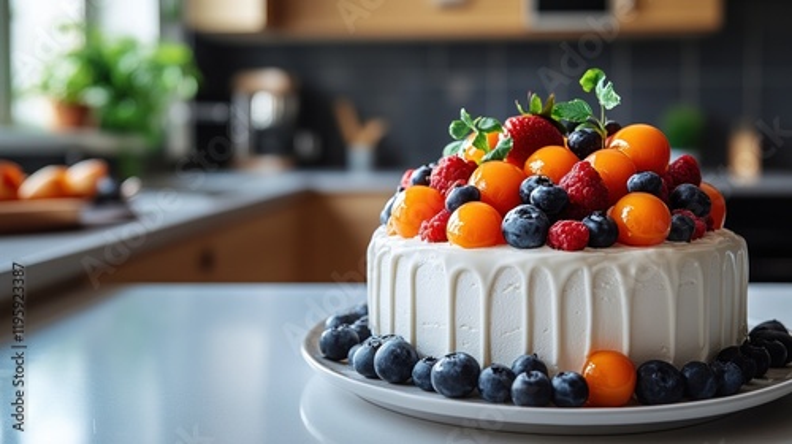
Input: Not the length, the width: how wide is the blueberry at x=659, y=382 (mm)? Return JSON.
Output: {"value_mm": 19}
Input: In the real world, how wide is the raspberry at x=583, y=191 (mm)? Return JSON.
Output: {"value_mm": 23}
Input: Planning a pinch grasp: is the strawberry narrower than the 50 mm finger gap? Return JSON.
Output: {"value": true}
Input: the depth at the cake at x=558, y=244 (mm)? Return JSON.
Output: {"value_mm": 649}
Input: In the real world, how wide is the cake at x=558, y=244 (mm)? Return JSON.
Output: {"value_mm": 158}
Input: Along whichever side is longest, how long is the white frosted cake at x=561, y=300 (mm)? Return JSON.
Output: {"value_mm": 160}
